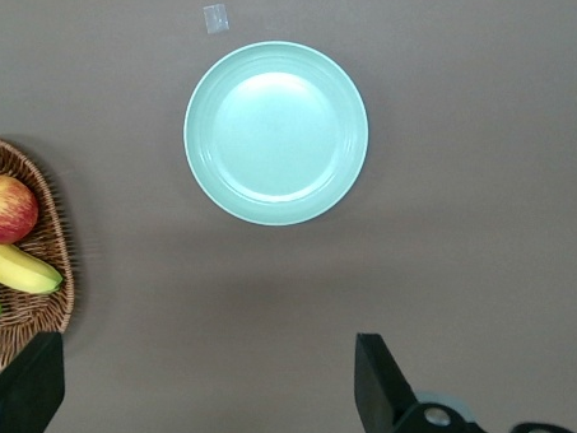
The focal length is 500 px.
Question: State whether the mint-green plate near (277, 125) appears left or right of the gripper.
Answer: right

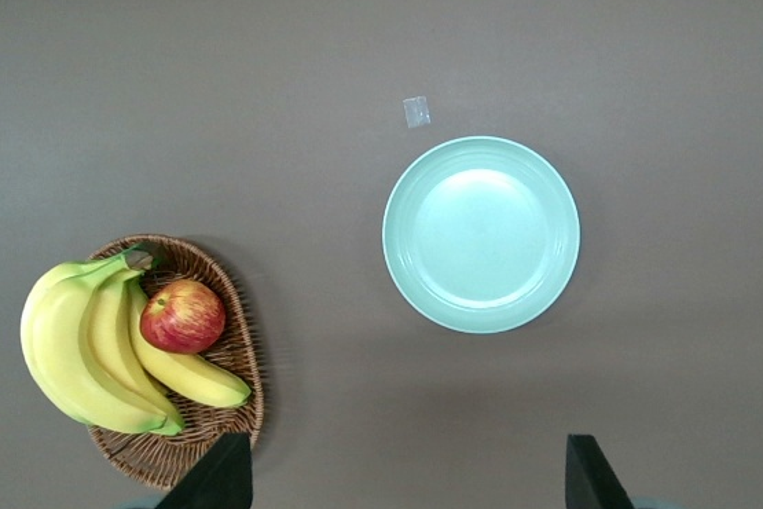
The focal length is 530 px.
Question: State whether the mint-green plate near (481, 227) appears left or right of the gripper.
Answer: right

